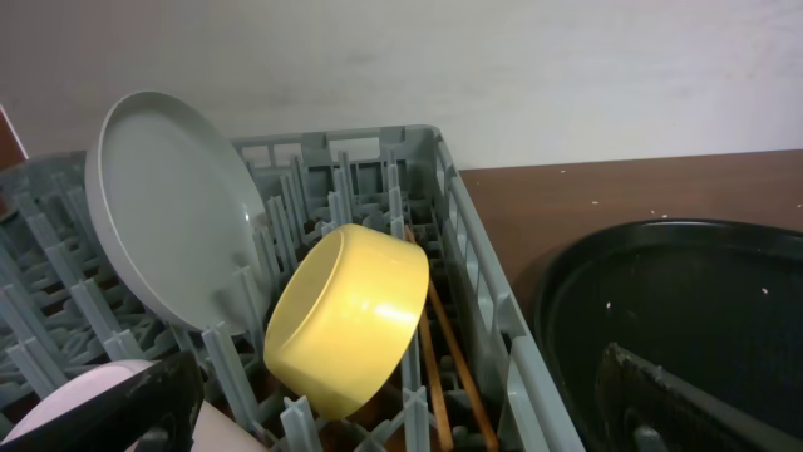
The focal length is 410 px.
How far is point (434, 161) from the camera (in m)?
0.457
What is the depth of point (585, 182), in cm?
56.2
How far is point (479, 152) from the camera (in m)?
0.612
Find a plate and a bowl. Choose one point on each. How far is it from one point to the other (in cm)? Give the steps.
Plate: pixel (164, 215), depth ≈ 28.6 cm
Bowl: pixel (351, 313), depth ≈ 19.7 cm
Gap across the image ≈ 15.2 cm
Depth gap = 28.6 - 19.7 = 8.9 cm
Straight-line distance = √(gap across the image² + depth gap²) = √(15.2² + 8.9²) = 17.6 cm
